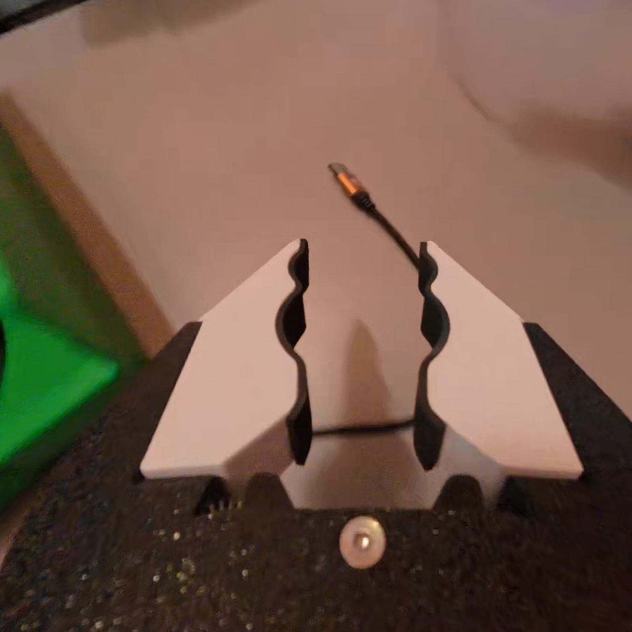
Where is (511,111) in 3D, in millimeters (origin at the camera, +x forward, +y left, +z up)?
(237, -140, 145)

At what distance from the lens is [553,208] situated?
0.213 m

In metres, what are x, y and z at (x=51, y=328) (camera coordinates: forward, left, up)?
(0.142, 0.087, -0.003)

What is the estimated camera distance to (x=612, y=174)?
8.36 inches

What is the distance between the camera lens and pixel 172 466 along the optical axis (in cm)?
6.9

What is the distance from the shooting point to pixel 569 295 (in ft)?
0.648

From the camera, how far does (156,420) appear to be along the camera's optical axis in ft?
0.252

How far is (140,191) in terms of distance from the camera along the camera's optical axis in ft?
0.857

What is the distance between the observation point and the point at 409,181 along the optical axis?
23.4cm

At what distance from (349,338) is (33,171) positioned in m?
0.246

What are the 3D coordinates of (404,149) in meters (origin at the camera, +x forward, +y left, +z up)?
(0.241, -0.063, 0.115)

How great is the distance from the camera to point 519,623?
4.4cm

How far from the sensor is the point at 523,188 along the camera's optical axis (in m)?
0.220

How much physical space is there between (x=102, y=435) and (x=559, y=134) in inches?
11.53

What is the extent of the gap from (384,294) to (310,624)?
18.1 cm
